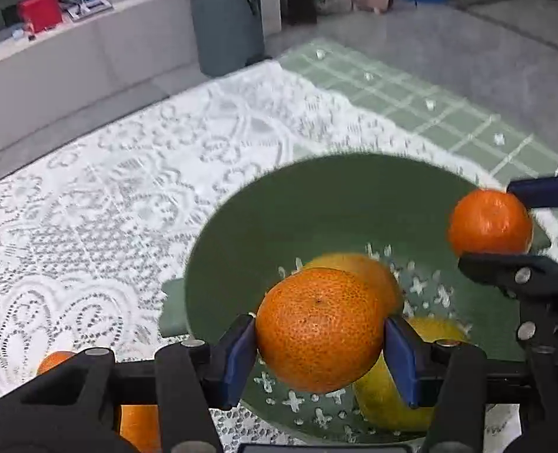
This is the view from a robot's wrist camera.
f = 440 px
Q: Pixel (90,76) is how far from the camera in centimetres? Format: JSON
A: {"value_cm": 138.4}
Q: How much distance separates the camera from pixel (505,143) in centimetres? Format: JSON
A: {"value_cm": 41.9}
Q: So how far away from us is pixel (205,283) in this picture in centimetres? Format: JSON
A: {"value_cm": 23.8}
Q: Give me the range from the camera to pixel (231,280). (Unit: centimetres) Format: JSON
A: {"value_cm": 26.5}
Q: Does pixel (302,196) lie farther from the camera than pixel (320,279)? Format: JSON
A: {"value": true}
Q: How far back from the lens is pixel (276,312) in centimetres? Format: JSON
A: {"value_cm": 14.2}
